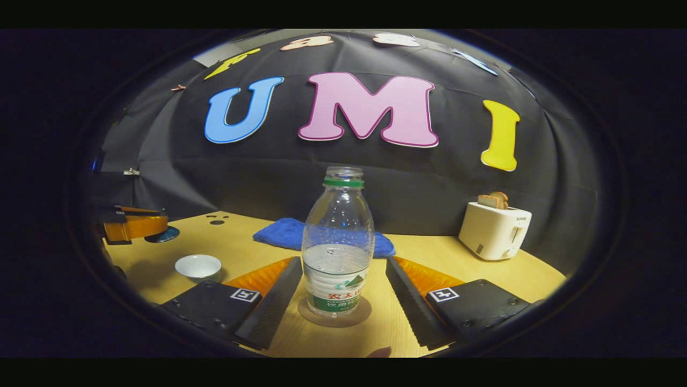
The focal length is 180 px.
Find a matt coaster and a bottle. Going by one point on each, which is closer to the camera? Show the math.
Matt coaster: pixel (349, 320), depth ≈ 18.9 cm
Bottle: pixel (337, 251), depth ≈ 16.1 cm
Compare the depths: 16.1 < 18.9
Closer: bottle
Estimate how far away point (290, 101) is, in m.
0.48
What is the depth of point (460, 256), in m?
0.43
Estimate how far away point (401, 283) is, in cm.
10.6
